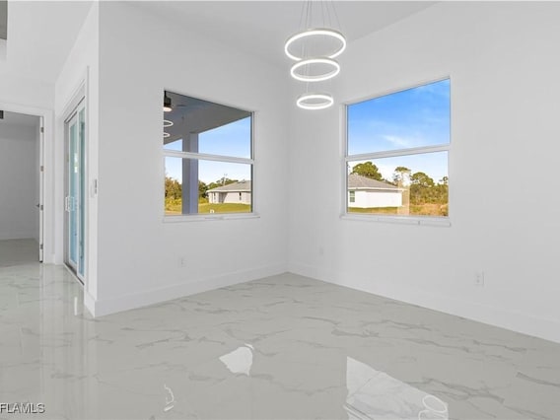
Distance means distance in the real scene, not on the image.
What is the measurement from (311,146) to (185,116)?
5.81 ft

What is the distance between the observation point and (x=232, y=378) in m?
2.29

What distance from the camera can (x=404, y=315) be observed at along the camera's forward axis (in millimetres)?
3463

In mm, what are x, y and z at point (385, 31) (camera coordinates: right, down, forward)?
(1263, -2129, 4095)

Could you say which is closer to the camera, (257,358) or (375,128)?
(257,358)

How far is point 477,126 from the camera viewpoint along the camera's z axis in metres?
3.31

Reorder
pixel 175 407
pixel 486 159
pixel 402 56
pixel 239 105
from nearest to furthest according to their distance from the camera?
1. pixel 175 407
2. pixel 486 159
3. pixel 402 56
4. pixel 239 105

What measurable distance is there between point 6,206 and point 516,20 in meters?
11.1

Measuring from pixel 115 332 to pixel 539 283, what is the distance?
3.67 metres

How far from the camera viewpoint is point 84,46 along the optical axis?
13.3ft

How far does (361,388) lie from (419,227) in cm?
214

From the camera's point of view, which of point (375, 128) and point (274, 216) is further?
point (274, 216)

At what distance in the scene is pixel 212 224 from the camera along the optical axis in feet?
14.8

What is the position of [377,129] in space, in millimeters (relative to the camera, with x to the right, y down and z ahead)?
(1219, -1008, 4320)

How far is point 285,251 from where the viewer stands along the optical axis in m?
5.36

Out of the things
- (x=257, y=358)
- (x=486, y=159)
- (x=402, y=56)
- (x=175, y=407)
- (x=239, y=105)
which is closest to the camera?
(x=175, y=407)

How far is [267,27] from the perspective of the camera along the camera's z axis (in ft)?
13.5

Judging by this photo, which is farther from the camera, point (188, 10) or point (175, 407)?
point (188, 10)

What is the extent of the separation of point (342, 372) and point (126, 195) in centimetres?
274

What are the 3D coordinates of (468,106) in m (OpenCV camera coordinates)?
(1.87, -1.02, 3.37)

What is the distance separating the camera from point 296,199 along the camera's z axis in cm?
528

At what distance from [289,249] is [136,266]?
2314mm

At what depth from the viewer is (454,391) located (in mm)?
2095
